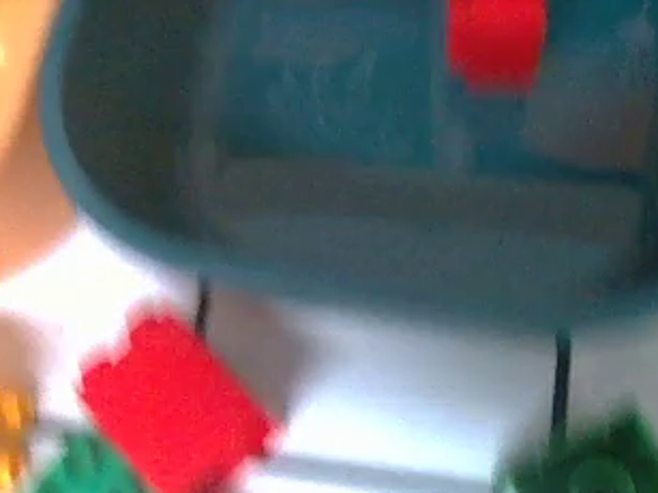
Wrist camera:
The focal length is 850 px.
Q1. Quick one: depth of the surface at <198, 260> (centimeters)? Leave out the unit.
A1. 17

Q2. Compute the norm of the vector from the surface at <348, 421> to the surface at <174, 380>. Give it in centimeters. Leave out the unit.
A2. 5

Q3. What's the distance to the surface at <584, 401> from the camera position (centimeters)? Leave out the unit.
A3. 22

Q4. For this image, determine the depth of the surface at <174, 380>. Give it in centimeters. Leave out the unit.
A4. 20

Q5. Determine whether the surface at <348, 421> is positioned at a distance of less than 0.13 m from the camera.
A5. no

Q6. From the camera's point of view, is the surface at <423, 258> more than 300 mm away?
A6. no

